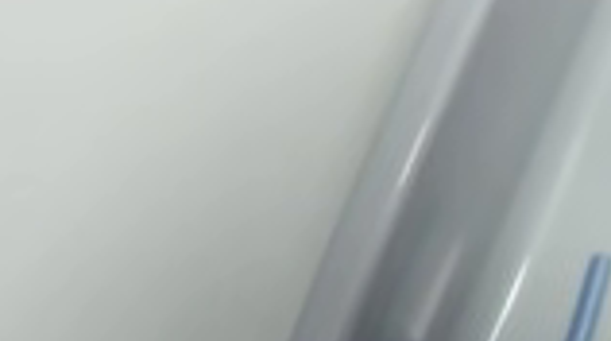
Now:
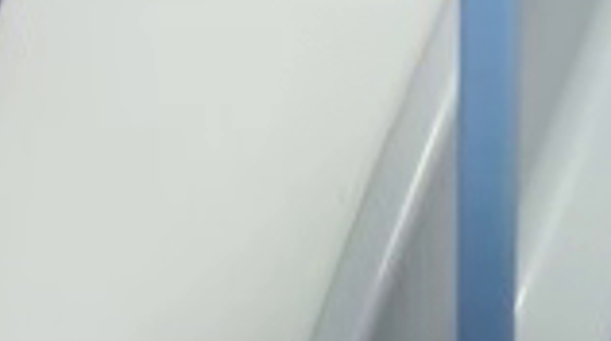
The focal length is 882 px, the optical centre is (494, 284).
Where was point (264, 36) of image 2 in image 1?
[97, 310]
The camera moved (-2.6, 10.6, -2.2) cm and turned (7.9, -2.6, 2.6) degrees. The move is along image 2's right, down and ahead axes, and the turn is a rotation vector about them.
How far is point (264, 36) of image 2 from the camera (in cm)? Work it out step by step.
Same point in image 1: (97, 310)
Lens distortion: too large to triangulate
Estimated depth: about 22.7 cm
